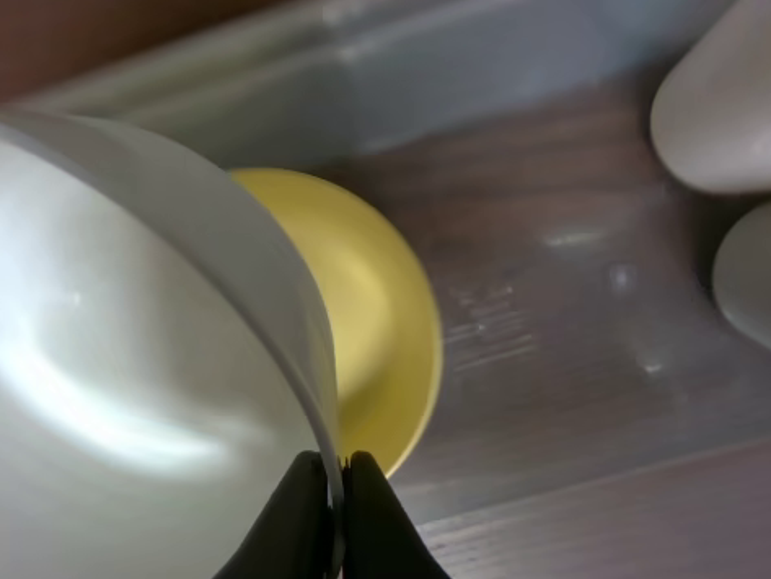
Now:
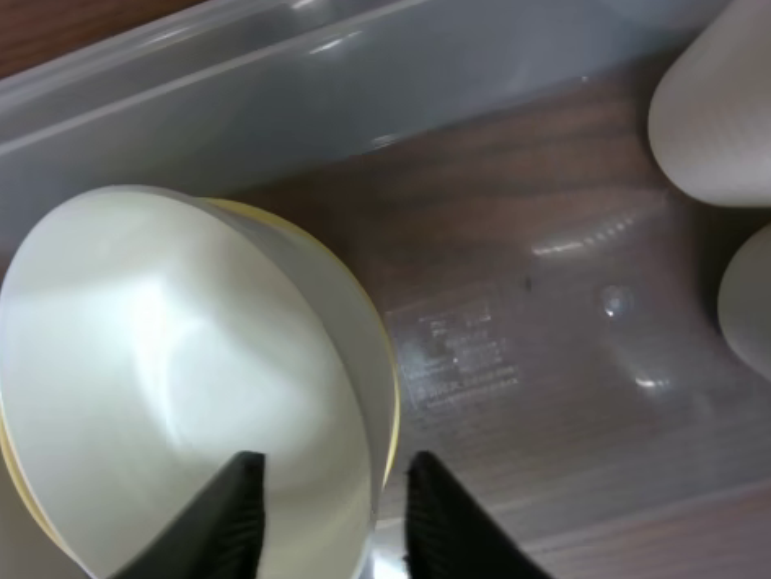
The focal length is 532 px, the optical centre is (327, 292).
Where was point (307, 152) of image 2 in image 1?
[345, 146]
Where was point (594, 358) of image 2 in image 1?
[599, 330]
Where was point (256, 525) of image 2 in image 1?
on the gripper
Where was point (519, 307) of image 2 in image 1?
[533, 285]
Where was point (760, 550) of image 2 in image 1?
[744, 500]
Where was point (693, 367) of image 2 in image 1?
[687, 338]
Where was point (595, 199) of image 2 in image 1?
[601, 190]
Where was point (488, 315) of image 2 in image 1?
[506, 292]
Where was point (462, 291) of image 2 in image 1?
[483, 270]
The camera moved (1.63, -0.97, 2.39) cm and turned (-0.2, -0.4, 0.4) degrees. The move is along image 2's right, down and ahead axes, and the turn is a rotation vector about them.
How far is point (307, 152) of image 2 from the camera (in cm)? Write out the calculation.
Same point in image 1: (345, 146)
Lens distortion: small
Without the rotation = (345, 146) rotated by (0.2, 0.4, -0.4) degrees = (348, 144)
Shift in x = 348 - 307 = 41 px
Pixels from centre = 348 - 327 = 21 px
Depth = (focal length * move right - pixels from centre * move ahead) / shift = (532 * 1.63 - 21 * 2.39) / 41 = (867.16 - 50.19) / 41 = 816.97 / 41 = 19.9 cm
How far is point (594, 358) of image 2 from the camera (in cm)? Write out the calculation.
Same point in image 1: (599, 330)
Lens distortion: small
Without the rotation = (599, 330) rotated by (0.2, 0.4, -0.4) degrees = (604, 326)
Shift in y = 326 - 358 = -32 px
Pixels from centre = 326 - 292 = 34 px
Depth = (focal length * move down - pixels from centre * move ahead) / shift = (532 * (-0.97) - 34 * 2.39) / (-32) = (-516.04 - 81.26) / (-32) = -597.3 / (-32) = 18.7 cm
